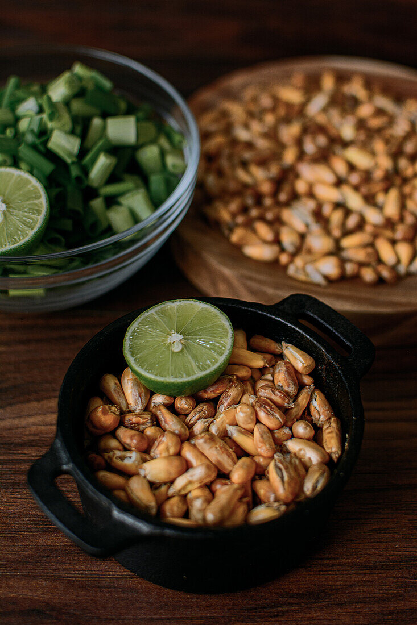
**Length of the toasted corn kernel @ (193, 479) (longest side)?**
2.2 cm

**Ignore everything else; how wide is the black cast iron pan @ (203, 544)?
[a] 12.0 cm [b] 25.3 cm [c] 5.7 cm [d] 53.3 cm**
[a] 12.0 cm

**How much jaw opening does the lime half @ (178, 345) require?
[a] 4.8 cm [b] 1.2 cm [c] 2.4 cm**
[a] 4.8 cm

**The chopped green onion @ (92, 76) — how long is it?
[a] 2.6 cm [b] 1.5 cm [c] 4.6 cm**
[a] 2.6 cm

